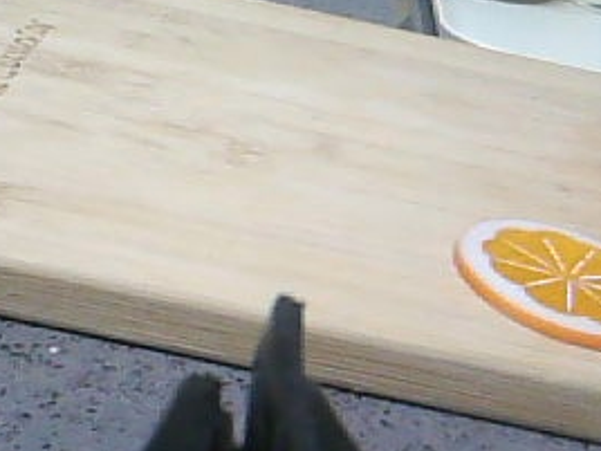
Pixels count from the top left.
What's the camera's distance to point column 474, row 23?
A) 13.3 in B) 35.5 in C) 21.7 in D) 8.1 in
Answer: C
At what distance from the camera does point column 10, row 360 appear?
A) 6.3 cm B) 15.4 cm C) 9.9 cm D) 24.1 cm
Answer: D
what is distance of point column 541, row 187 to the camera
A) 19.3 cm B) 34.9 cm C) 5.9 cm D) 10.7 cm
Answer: B
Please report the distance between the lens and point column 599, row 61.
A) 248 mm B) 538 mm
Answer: B
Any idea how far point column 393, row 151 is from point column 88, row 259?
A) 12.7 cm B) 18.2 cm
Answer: A
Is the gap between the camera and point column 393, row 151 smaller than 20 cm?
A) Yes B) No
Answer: B
